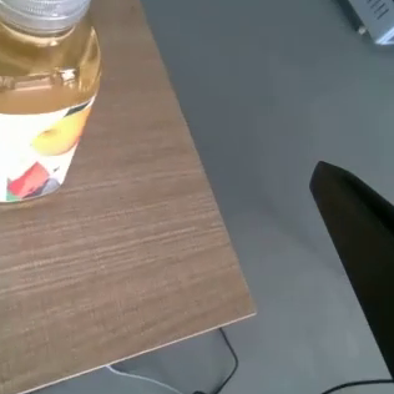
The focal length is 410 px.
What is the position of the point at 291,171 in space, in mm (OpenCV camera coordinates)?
(305, -87, 1453)

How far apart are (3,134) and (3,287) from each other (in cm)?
11.6

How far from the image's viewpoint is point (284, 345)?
118.2 cm

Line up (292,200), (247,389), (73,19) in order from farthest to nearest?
1. (292,200)
2. (247,389)
3. (73,19)

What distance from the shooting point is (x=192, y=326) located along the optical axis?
0.956 feet

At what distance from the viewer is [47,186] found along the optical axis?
0.26 meters

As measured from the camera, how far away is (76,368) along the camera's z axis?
24.7cm

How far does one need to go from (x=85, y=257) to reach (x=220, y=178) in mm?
1063

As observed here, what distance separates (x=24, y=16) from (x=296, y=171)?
1381 millimetres

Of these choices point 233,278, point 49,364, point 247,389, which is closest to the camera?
point 49,364

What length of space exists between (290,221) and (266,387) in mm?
506

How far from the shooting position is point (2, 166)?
0.20 meters

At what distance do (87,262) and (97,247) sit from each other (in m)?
0.01

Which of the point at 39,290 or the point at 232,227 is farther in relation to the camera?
the point at 232,227

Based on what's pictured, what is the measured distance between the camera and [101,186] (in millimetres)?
302

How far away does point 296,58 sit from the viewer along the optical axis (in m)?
1.70

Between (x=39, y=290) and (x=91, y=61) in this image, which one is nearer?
(x=91, y=61)

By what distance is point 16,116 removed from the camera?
16.4 cm

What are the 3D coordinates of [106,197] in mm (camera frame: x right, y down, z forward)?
(-68, 0, 300)

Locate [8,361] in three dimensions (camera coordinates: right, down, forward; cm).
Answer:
(-11.5, 10.1, 23.0)

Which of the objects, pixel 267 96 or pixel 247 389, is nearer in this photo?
pixel 247 389

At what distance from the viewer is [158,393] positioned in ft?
3.23

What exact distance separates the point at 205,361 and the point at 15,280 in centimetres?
90.4
